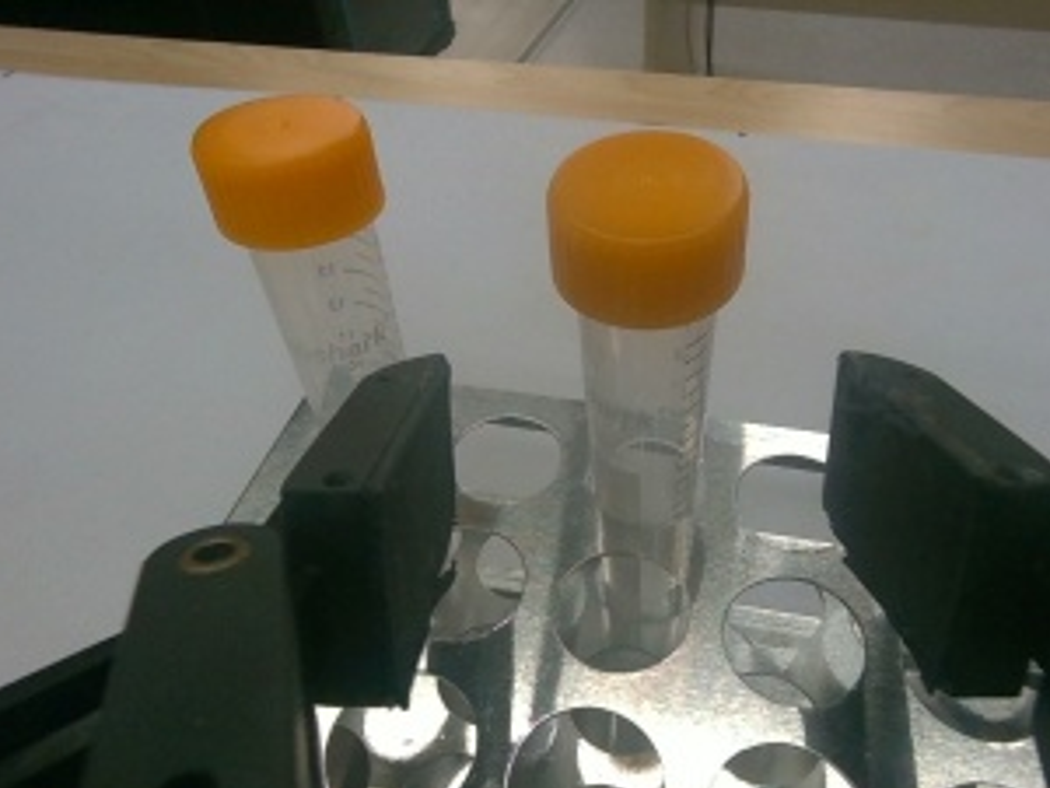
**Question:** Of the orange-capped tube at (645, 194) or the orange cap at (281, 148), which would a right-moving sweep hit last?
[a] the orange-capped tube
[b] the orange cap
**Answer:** [a] the orange-capped tube

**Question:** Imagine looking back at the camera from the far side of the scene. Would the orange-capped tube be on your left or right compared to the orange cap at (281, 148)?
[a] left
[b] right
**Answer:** [a] left

